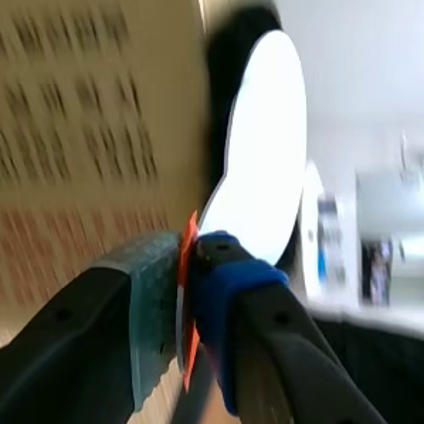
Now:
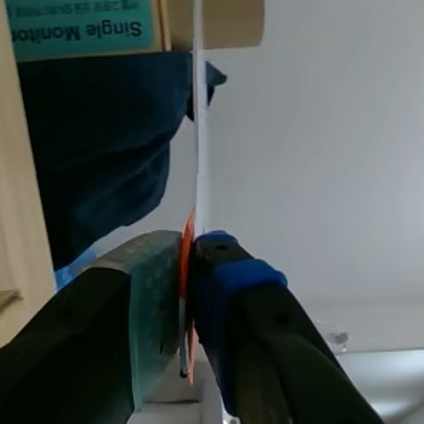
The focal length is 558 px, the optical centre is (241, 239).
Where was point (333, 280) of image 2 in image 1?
[422, 91]
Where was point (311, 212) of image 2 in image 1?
[409, 3]
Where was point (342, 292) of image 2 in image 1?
out of view
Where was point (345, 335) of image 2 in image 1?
out of view
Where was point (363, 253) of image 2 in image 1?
out of view
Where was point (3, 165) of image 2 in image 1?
out of view
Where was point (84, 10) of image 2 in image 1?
out of view
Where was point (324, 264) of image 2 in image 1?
[414, 71]
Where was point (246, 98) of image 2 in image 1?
out of view
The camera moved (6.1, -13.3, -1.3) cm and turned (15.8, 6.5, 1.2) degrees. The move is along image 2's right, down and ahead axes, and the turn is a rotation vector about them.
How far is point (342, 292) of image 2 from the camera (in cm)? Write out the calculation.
Match in image 1: out of view, so can't triangulate
Depth ≈ 228.8 cm
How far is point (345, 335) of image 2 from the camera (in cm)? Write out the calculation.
Match in image 1: out of view, so can't triangulate
Depth ≈ 242.6 cm
